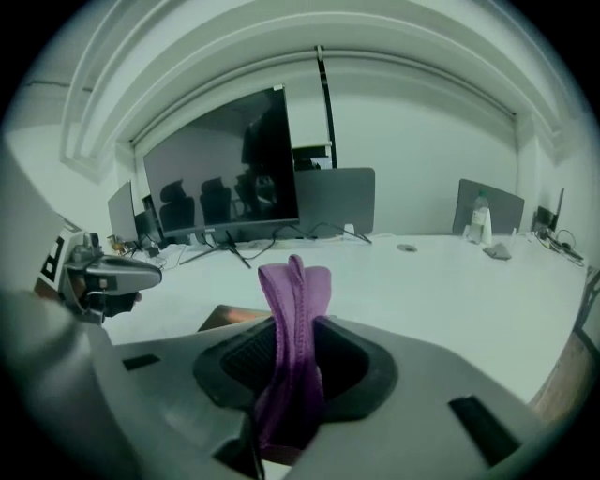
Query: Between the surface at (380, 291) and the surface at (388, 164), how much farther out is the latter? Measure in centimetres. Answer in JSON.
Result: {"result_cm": 37}
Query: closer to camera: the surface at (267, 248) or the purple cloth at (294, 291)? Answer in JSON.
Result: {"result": "purple cloth at (294, 291)"}
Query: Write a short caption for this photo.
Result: Gripper holding purple cloth at an office table
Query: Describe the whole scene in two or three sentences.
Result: A fisheye view shows a gripper holding a folded purple cloth in front of a large white table. A big dark monitor with chairs reflected in its screen stands on the left, with cables trailing across the tabletop, and a bottle stands near a grey panel on the right. At the left edge, another grey device appears to be held in a hand.
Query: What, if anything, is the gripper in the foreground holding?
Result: A folded purple cloth
